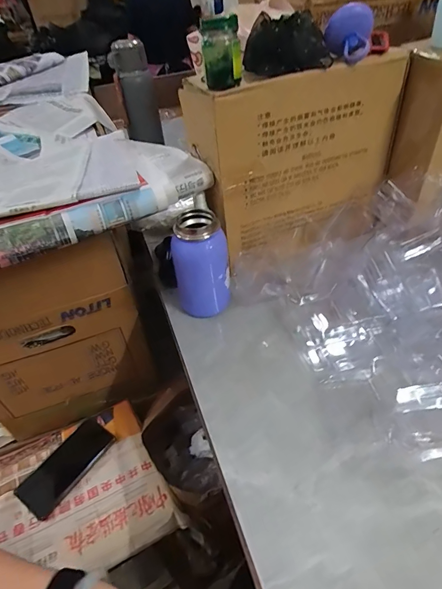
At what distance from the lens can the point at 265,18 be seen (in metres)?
0.439

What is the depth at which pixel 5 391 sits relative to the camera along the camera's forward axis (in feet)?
2.226

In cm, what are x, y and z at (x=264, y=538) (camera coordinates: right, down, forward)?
(3.8, 21.7, 32.5)

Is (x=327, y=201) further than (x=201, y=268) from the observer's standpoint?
Yes

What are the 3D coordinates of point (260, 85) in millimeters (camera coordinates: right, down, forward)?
(46, -246, 431)

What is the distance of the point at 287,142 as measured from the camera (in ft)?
1.609

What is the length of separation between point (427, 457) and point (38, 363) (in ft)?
1.994

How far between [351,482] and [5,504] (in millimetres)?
588

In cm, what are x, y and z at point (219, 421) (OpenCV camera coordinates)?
(-0.2, 14.3, 41.4)

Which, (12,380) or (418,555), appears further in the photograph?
(12,380)

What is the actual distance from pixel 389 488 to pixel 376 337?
18.4 centimetres

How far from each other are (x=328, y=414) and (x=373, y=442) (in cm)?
5.1

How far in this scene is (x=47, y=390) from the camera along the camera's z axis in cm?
71.2

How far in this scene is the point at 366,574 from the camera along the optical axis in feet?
0.990

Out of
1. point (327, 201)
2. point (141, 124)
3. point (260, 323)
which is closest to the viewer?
point (260, 323)

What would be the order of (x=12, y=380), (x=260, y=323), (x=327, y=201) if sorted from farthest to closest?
(x=12, y=380) → (x=327, y=201) → (x=260, y=323)

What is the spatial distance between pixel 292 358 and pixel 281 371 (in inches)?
0.99

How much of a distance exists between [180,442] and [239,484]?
1.569ft

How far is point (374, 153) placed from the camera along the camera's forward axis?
0.557m

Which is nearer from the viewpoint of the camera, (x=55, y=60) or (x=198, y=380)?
(x=198, y=380)

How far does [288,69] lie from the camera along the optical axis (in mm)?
445

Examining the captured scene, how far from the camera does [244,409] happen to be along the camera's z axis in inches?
16.75

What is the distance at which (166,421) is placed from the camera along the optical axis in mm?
794
